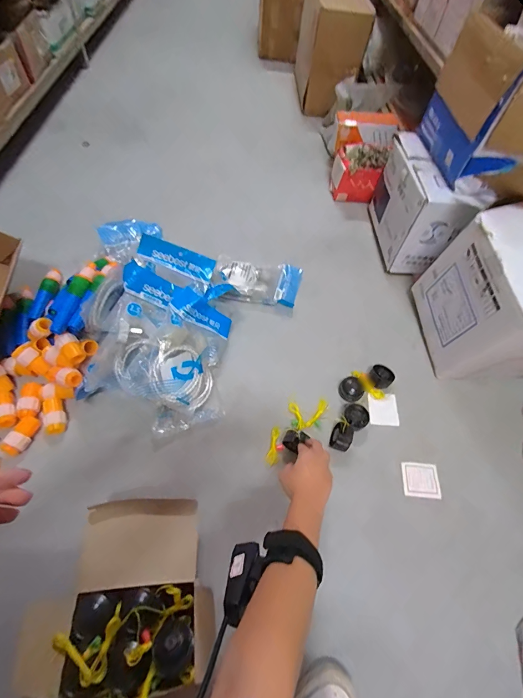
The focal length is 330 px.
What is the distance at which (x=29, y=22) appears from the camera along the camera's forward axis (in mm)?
1000

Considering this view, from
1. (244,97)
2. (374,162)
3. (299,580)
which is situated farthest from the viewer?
(244,97)

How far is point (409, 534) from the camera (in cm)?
55.5

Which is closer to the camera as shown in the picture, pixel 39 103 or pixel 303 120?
pixel 39 103

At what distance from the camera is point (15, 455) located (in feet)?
1.878

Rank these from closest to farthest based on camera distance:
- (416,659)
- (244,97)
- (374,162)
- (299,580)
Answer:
(299,580) → (416,659) → (374,162) → (244,97)

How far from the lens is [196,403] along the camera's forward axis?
25.46 inches

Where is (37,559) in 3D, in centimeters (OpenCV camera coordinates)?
(-32.4, 30.5, 49.5)

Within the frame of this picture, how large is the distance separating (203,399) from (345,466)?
0.974 ft

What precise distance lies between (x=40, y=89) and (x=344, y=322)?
3.995 feet

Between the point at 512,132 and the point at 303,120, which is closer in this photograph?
the point at 512,132

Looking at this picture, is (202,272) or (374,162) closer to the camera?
(202,272)

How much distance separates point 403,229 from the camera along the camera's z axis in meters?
0.759

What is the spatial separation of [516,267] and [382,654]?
2.056 ft

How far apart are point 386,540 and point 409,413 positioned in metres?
0.246

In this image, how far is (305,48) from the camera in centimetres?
130.7

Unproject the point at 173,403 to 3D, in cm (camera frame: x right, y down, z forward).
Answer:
(-16.3, 10.2, 62.0)

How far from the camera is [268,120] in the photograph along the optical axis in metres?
1.185

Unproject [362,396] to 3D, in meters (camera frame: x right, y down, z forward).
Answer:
(0.212, 0.100, 0.677)

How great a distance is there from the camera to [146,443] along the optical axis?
60.3cm

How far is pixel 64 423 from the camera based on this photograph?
0.601 meters

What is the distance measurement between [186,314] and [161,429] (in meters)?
0.221

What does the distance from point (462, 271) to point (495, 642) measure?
0.612 metres
